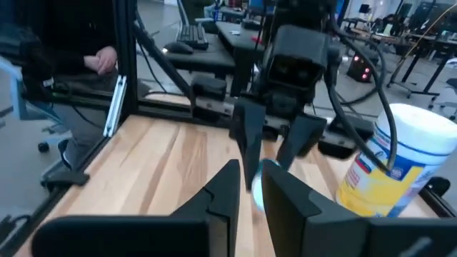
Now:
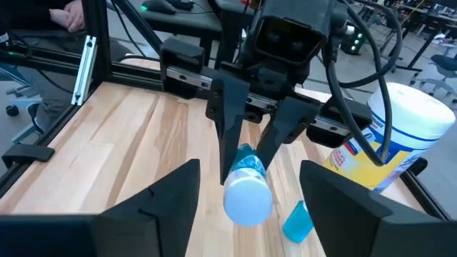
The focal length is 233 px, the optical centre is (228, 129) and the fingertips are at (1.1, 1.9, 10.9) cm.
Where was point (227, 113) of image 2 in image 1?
[248, 132]
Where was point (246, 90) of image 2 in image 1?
[263, 112]
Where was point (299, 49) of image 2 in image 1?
[305, 78]
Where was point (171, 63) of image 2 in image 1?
[199, 94]
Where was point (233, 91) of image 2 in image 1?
[252, 114]
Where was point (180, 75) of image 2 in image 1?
[207, 103]
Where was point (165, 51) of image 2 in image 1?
[195, 84]
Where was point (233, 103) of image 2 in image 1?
[252, 124]
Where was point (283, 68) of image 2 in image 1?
[292, 94]
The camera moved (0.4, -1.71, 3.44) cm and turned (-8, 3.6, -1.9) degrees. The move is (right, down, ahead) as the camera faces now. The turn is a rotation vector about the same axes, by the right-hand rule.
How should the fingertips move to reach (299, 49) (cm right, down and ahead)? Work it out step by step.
Match in image 1: (305, 78)
Lens distortion: small
Corrected for the turn = (305, 78) rotated by (8, -3.6, 1.9) degrees = (294, 46)
Disparity in x = 294 - 299 = -5 px, too small to triangulate
Depth ≈ 17.9 cm
Right of the camera = (x - centre x) * depth / focal length = (299 - 228) * 17.9 / 233 = 5.5 cm
Down from the camera = (y - centre y) * depth / focal length = (49 - 129) * 17.9 / 233 = -6.1 cm
From the fingertips = (right, down, depth) - fingertips = (5.5, -6.1, 17.9) - (1.1, 1.9, 10.9) = (4.4, -8.0, 7.0) cm
If I closed now, would that point be between the fingertips? no
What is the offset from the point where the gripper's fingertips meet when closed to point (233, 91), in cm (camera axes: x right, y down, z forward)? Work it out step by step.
Match in image 1: (252, 114)
Lens distortion: small
Corrected for the turn = (252, 114) rotated by (8, -3.6, 1.9) degrees = (239, 82)
Disparity in y = 82 - 91 = -9 px, too small to triangulate
Depth ≈ 18.2 cm
Right of the camera = (x - centre x) * depth / focal length = (233 - 228) * 18.2 / 233 = 0.4 cm
Down from the camera = (y - centre y) * depth / focal length = (91 - 129) * 18.2 / 233 = -3.0 cm
From the fingertips = (right, down, depth) - fingertips = (0.4, -3.0, 18.2) - (1.1, 1.9, 10.9) = (-0.7, -4.9, 7.3) cm
If I closed now, would that point be between the fingertips? no
